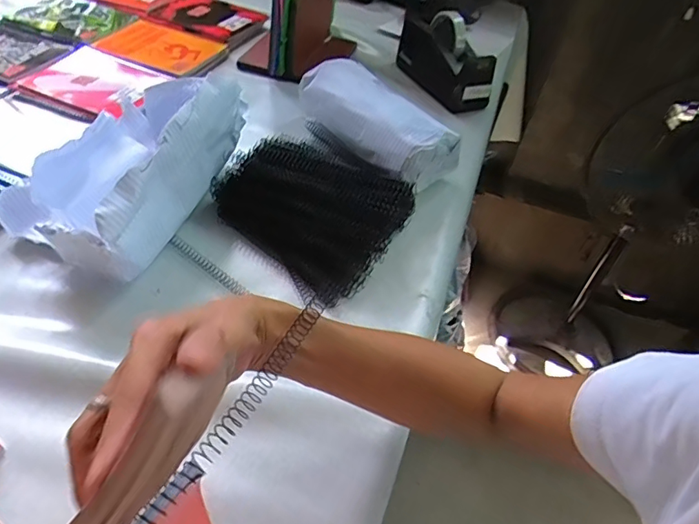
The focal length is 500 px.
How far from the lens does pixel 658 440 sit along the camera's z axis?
0.869 feet

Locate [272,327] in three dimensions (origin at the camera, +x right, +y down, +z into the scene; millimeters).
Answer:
(-52, 44, 335)

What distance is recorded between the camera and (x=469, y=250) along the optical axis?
1145 mm

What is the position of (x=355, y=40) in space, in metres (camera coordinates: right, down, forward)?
(0.012, -0.464, 1.052)

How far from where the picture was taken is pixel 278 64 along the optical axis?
88.4 centimetres

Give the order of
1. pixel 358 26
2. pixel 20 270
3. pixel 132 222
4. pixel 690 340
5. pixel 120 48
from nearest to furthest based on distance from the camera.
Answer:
1. pixel 132 222
2. pixel 20 270
3. pixel 120 48
4. pixel 358 26
5. pixel 690 340

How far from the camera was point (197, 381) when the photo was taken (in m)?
0.213

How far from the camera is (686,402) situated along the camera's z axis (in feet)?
0.848

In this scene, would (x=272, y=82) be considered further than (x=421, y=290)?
Yes

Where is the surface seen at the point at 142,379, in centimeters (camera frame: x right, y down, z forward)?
(-10.1, 5.7, 23.9)

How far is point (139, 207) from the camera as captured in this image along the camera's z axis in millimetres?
476

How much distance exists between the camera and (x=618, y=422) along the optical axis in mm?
286

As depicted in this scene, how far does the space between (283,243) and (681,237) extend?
1081mm

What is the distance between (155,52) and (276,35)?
23.3 centimetres

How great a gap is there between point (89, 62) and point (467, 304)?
1.527 m

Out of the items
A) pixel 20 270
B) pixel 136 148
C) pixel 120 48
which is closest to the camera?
pixel 20 270

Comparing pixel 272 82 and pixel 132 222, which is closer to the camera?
pixel 132 222

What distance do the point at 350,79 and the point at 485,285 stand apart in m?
1.326

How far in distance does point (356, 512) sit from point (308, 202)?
328 millimetres

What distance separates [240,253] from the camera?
0.586 meters

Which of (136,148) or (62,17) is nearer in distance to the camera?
(136,148)

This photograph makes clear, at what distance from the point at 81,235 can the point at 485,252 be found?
1.549 m

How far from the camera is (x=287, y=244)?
0.584 meters
